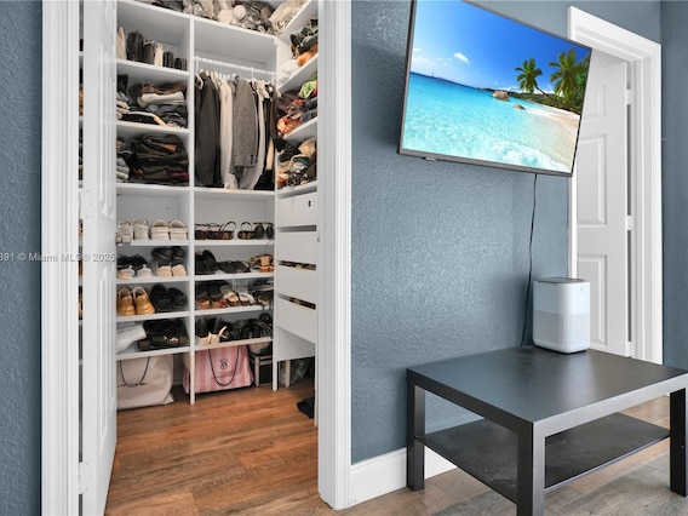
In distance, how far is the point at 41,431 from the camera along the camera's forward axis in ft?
4.02

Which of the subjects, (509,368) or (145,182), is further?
(145,182)

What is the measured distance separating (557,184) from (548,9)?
0.84m

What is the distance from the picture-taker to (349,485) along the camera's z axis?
164cm

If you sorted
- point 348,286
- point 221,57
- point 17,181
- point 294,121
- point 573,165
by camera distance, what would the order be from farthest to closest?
1. point 221,57
2. point 294,121
3. point 573,165
4. point 348,286
5. point 17,181

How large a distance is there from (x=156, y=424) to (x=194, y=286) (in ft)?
2.61

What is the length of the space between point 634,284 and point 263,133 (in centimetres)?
250

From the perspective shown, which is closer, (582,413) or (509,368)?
(582,413)

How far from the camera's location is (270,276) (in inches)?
119

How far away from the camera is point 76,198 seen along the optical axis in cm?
121

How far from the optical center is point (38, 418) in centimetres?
123

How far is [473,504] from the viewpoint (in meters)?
1.64

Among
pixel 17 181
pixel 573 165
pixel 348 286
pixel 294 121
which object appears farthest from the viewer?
pixel 294 121

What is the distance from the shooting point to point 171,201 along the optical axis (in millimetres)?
3004

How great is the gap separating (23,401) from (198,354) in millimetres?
1627

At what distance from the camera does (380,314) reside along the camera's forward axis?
5.64ft

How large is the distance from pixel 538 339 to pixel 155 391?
212cm

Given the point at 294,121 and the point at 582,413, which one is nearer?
the point at 582,413

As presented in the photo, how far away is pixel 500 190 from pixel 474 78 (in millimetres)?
540

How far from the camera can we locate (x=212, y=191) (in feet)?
9.20

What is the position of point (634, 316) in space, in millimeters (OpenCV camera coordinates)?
(1791, 362, 2786)

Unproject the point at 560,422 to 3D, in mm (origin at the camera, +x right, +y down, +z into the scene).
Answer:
(629, 477, 1314)

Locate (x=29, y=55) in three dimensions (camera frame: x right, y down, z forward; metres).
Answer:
(-0.82, -0.53, 1.19)
